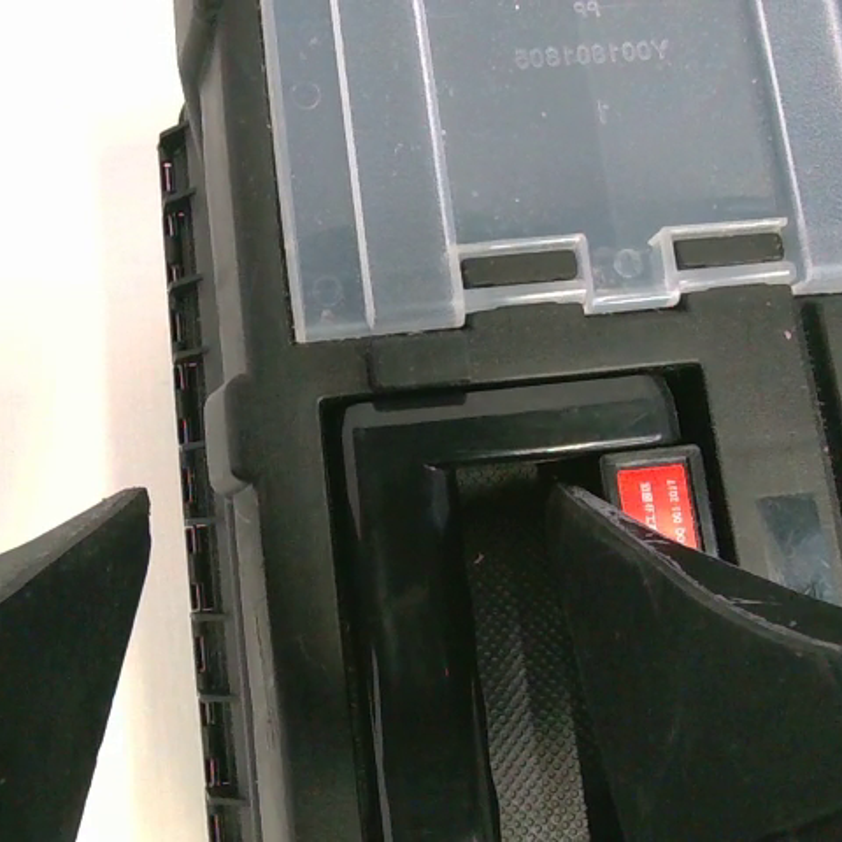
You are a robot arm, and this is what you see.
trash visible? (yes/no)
No.
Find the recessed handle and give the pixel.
[518, 667]
